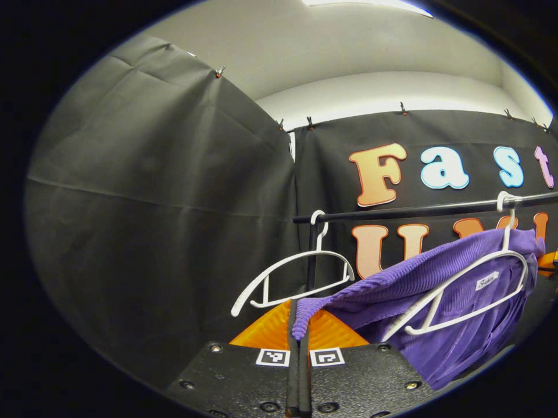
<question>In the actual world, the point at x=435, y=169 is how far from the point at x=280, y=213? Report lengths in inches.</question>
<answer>28.5 inches.</answer>
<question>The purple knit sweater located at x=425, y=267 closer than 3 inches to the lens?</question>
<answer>No.</answer>
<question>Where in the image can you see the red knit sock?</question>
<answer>No red knit sock in view.</answer>
